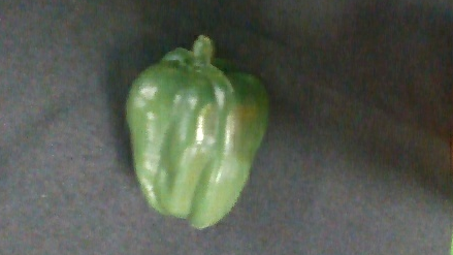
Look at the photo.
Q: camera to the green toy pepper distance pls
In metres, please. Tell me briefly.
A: About 0.201 meters from the camera.
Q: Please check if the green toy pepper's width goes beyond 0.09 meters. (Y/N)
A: N.
